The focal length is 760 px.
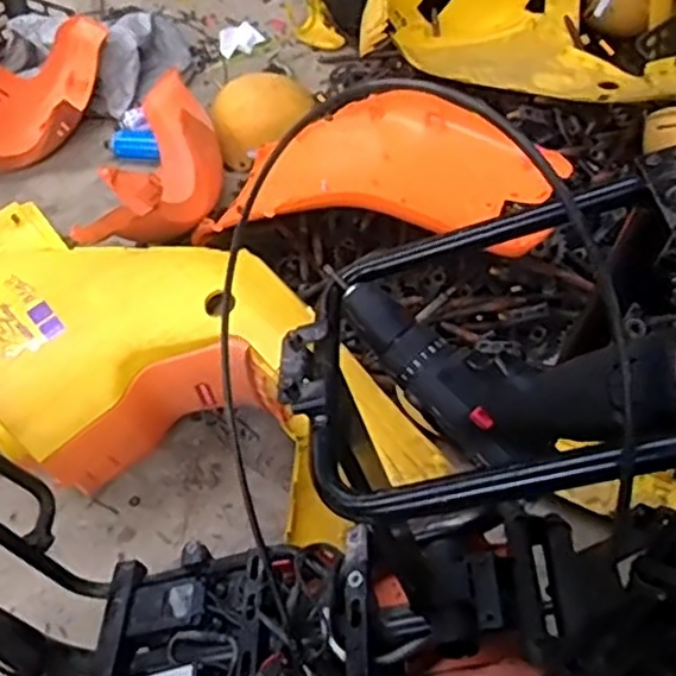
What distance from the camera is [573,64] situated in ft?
4.653

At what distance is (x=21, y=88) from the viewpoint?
168.2cm

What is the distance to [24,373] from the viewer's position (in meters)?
0.959

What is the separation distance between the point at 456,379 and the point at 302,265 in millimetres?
881

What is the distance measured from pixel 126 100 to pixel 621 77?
1066 millimetres

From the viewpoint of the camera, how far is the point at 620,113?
143.6cm

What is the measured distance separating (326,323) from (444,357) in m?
0.082

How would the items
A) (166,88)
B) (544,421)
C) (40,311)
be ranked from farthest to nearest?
(166,88) → (40,311) → (544,421)

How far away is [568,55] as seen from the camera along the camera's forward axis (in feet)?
4.750

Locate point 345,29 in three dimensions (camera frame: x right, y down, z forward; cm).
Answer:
(1.8, -78.2, 191.5)

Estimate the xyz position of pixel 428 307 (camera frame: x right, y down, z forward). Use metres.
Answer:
(0.151, -0.052, 1.274)

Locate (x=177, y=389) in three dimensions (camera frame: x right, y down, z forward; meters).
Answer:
(-0.218, 0.069, 1.023)

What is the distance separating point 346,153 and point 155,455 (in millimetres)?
610

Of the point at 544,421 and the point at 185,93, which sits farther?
the point at 185,93

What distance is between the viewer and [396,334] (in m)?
0.529

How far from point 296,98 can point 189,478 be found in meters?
0.837

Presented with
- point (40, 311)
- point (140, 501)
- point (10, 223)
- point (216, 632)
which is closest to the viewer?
point (216, 632)

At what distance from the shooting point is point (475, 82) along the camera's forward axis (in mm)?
1441

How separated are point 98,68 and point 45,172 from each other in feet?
0.960

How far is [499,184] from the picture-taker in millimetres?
1307

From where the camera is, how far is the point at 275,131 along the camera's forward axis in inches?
61.91

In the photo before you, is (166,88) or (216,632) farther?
(166,88)

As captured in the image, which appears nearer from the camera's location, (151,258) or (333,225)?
(151,258)
